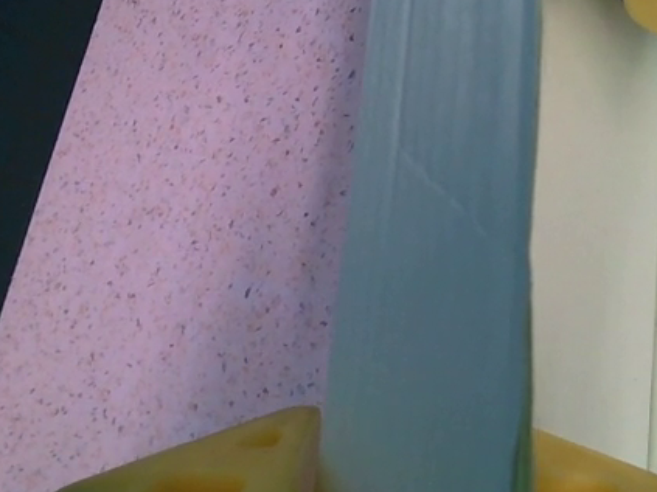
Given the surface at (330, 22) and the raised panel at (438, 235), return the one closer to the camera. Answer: The raised panel at (438, 235).
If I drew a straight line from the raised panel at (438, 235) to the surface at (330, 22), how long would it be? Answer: 193 mm.
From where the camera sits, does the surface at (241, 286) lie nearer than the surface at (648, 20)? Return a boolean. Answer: False
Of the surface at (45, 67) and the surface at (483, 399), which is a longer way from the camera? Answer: The surface at (45, 67).
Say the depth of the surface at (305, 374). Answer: 208 mm.
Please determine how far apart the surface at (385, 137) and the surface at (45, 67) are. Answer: 330 mm.
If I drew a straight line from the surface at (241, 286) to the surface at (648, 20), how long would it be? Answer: 166 mm.
